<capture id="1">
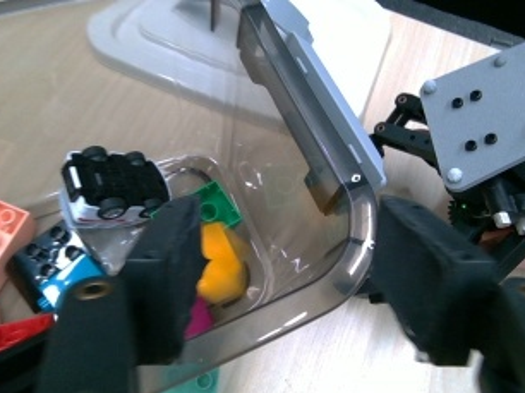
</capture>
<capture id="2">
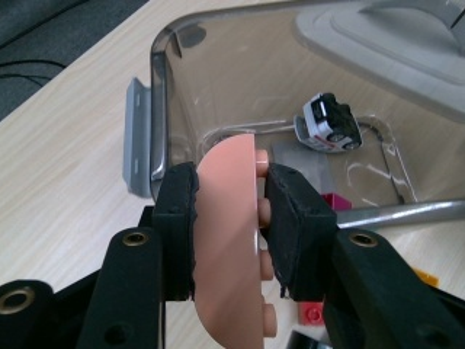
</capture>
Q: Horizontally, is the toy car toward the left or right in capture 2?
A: Right.
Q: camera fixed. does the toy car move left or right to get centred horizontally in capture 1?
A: Right.
